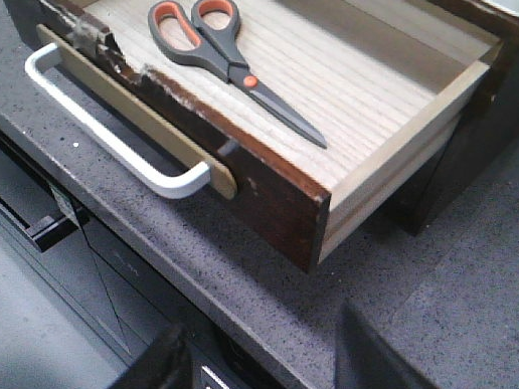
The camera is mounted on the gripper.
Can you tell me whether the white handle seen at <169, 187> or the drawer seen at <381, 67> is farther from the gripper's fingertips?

the drawer

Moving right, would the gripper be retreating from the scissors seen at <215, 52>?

yes

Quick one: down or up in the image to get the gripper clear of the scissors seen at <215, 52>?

down

